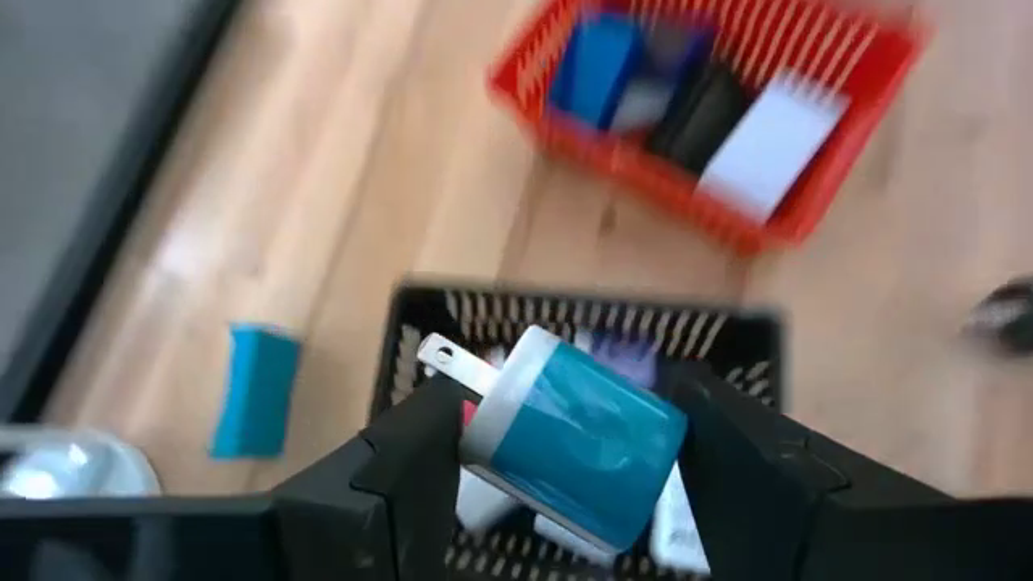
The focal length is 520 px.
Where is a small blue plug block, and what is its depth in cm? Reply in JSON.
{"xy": [267, 352], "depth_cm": 25.6}
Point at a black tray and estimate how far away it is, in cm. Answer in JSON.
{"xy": [727, 336], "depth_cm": 20.7}
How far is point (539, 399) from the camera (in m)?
0.087
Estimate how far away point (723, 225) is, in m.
0.223
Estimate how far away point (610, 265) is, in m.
0.264
